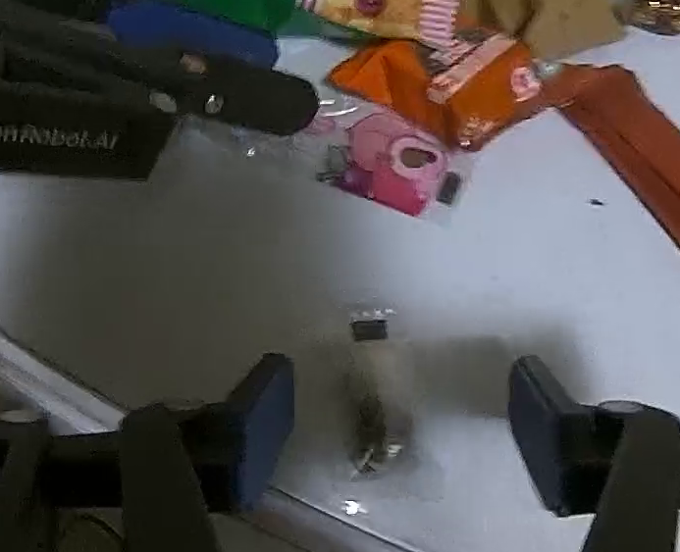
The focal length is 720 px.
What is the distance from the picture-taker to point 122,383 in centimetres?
18.6

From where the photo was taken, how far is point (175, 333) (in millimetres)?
193

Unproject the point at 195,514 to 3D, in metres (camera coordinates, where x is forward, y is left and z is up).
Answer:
(0.072, 0.015, -0.025)

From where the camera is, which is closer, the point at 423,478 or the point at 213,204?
the point at 423,478

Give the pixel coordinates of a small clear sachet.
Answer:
(371, 401)

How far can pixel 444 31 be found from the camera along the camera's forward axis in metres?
0.22

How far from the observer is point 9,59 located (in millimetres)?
136

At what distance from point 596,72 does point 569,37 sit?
0.59 inches

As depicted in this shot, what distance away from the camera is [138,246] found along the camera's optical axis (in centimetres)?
20.8

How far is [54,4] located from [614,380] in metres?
0.19

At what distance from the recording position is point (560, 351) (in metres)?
0.19

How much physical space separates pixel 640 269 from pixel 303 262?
0.10 metres

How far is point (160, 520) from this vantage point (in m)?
0.07

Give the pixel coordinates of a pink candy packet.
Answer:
[395,166]

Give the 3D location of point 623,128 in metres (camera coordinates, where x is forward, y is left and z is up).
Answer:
(0.218, -0.089, 0.046)

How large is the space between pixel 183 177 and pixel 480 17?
0.358ft

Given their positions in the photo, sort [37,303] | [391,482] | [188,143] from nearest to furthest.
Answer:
[391,482]
[37,303]
[188,143]

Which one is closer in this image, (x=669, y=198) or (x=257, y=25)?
(x=669, y=198)

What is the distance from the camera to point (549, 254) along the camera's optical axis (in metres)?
0.20
